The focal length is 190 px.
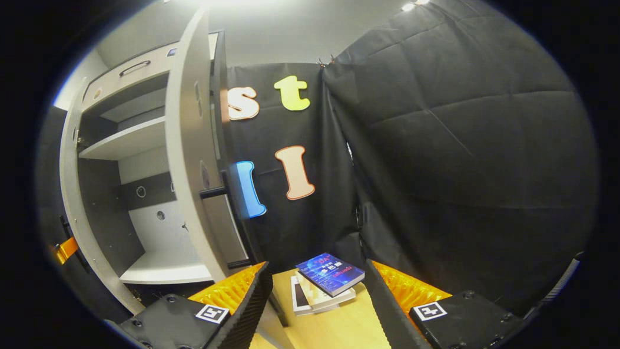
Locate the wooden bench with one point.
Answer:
(322, 346)

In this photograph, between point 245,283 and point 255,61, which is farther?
point 255,61

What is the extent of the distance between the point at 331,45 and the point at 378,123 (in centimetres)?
96.6

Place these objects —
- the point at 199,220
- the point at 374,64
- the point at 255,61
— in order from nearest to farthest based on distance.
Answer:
the point at 199,220
the point at 374,64
the point at 255,61

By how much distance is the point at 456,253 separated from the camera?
19.61 inches

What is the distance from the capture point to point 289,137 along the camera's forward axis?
1.00 meters

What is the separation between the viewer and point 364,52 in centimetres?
72.3

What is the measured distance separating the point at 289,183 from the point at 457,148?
792 millimetres

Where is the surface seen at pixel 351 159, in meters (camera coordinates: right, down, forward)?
(0.227, -0.095, 1.019)

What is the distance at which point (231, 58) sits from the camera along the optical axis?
90.8cm

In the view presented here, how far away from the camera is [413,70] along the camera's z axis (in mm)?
526

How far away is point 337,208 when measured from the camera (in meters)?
1.04

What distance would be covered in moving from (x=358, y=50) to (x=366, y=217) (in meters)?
1.02

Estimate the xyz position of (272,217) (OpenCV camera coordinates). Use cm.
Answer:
(-19.6, 24.7, 93.3)

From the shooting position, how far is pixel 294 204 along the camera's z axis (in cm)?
98.9

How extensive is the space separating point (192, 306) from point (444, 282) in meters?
0.91

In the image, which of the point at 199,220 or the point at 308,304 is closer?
the point at 199,220

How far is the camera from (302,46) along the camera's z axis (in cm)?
109.2
